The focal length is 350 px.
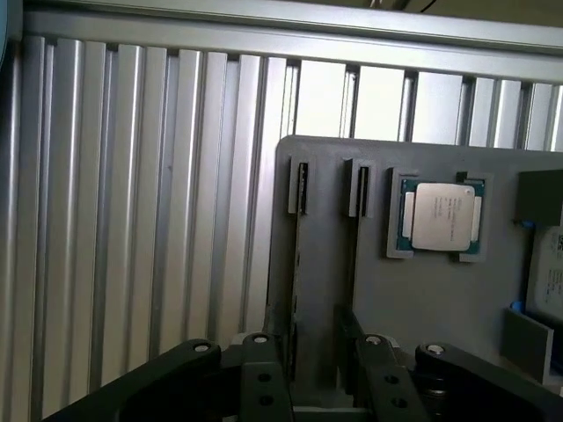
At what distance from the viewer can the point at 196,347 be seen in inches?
4.01

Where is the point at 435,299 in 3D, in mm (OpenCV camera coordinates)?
(104, 57, 233)

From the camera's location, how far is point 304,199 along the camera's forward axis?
0.210 m

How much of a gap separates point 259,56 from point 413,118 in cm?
11.2

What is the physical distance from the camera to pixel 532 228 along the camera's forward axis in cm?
23.0

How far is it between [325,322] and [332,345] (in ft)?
0.056

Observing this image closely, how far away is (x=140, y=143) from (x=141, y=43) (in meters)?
0.066

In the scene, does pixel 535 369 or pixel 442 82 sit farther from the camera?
pixel 442 82

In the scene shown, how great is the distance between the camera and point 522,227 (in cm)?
23.0

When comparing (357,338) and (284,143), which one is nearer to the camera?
(357,338)

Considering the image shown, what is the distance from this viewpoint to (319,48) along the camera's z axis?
0.230 m

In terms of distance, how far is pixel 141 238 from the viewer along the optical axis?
236 millimetres

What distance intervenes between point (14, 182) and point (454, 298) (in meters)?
0.308

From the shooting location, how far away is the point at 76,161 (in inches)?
9.18

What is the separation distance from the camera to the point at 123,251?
236 mm

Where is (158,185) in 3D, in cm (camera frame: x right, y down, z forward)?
(-8.3, -2.1, 23.6)

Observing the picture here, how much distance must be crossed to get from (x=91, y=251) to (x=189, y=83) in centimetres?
13.2

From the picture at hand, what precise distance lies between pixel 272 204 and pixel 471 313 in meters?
0.155

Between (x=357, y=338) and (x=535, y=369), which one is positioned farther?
(x=535, y=369)

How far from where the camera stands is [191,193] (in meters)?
0.237

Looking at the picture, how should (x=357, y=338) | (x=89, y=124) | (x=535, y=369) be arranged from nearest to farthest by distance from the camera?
(x=357, y=338), (x=535, y=369), (x=89, y=124)

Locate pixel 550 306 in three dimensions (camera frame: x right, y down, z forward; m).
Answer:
(0.164, 0.056, 0.209)

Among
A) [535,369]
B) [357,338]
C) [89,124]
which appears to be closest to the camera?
[357,338]
